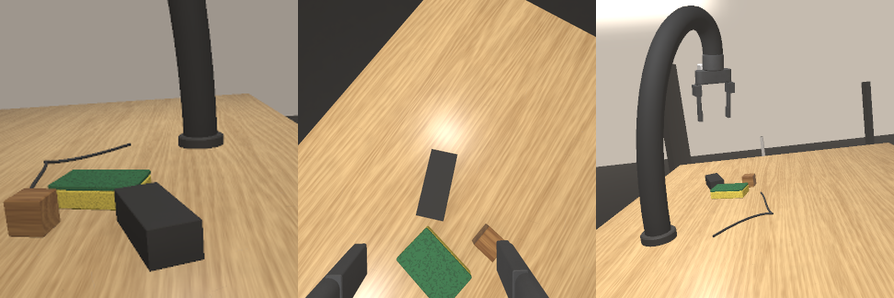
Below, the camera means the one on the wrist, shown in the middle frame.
The cube seen at x=487, y=242 lies at roughly 35.9 centimetres from the camera.
The spot at pixel x=361, y=232 appears at a camera distance of 40.4 centimetres.
In this image, the depth of the sponge seen at x=434, y=266 is roughly 36.1 centimetres.
Checking the spot at pixel x=366, y=190 against the spot at pixel x=454, y=23, the one with less depth is the spot at pixel x=366, y=190.
By my estimate, the box seen at x=436, y=185 is 38.4 centimetres from the camera.
The camera depth at the spot at pixel x=417, y=282 is 35.6 centimetres.
The distance between the lens and the spot at pixel x=424, y=160 is 43.4 centimetres.
The range from the camera to the spot at pixel x=525, y=195 is 41.5 centimetres.
